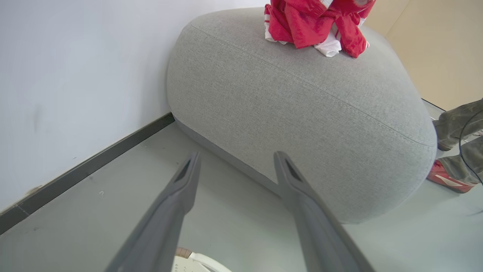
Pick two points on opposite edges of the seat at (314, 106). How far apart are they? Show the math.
Real span ≈ 49.4 cm
Opposite edges: (175, 44), (434, 160)
Span in the image = √((434 − 175)² + (160 − 44)²) = 284 px
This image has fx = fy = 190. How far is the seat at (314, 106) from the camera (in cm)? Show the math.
Depth = focal length × real span ÷ span in the image = 190 × 49.4 ÷ 284 = 33.0 cm
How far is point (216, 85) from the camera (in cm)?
34.8
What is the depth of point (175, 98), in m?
0.42
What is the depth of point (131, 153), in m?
0.48
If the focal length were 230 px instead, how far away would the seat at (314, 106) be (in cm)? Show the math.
Depth = focal length × real span ÷ span in the image = 230 × 49.4 ÷ 284 = 40.0 cm
